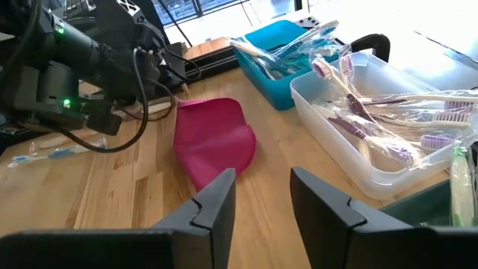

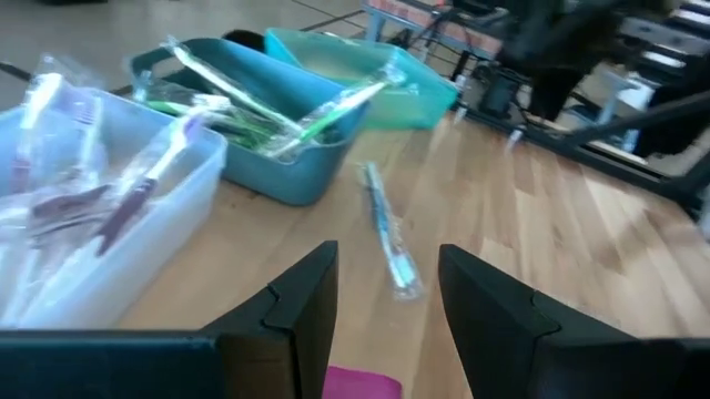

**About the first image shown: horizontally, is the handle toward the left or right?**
right

